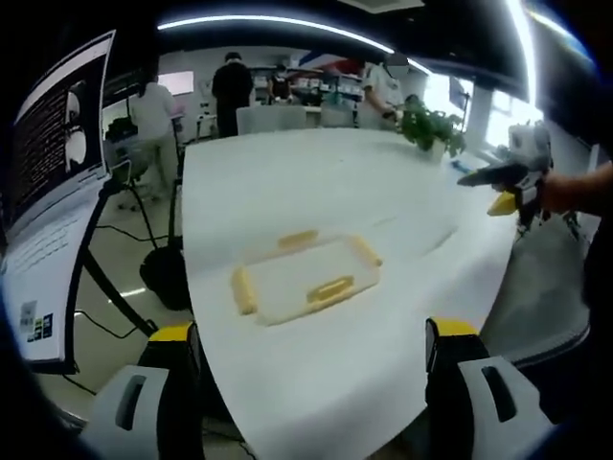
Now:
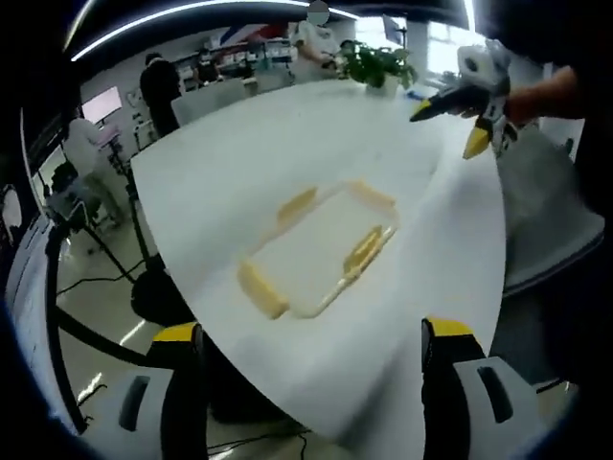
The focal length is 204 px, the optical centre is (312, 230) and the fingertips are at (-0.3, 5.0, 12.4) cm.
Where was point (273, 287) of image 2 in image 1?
[252, 293]
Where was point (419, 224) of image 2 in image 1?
[398, 285]
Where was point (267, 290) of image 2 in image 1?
[247, 294]
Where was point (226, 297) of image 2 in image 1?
[218, 286]
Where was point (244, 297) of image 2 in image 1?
[230, 291]
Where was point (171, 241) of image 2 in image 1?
[195, 233]
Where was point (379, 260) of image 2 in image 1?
[345, 303]
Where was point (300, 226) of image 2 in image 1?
[294, 257]
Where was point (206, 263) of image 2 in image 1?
[213, 257]
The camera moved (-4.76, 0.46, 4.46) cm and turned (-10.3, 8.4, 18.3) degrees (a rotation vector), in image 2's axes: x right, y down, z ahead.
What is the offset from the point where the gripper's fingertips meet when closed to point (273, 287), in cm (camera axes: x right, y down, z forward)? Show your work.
In image 1: (252, 293)
Lens distortion: small
Without the rotation = (252, 293) rotated by (10.3, -8.4, -18.3) degrees = (240, 277)
Parallax in x = 240 − 273 = -33 px
Pixels from centre = 240 − 312 = -72 px
Depth = (focal length × move right − pixels from centre × move ahead) / parallax = (204 × (-4.76) − (-72) × 4.46) / (-33) = (-971.04 − (-321.12)) / (-33) = -649.92 / (-33) = 19.7 cm
Right of the camera ≈ -4.0 cm
Down from the camera ≈ 5.8 cm
Offset = (right, down, depth) − fingertips = (-4.0, 5.8, 19.7) − (-0.3, 5.0, 12.4) = (-3.7, 0.8, 7.3) cm
If I closed now, would that point be between the fingertips? no
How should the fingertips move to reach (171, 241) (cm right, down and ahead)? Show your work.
In image 1: (195, 233)
Lens distortion: too large to triangulate
Estimated depth ≈ 24.4 cm
Right of the camera ≈ -20.5 cm
Down from the camera ≈ 1.7 cm
Offset = (right, down, depth) − fingertips = (-20.5, 1.7, 24.4) − (-0.3, 5.0, 12.4) = (-20.2, -3.3, 12.0) cm
If I closed now, would that point be between the fingertips? no
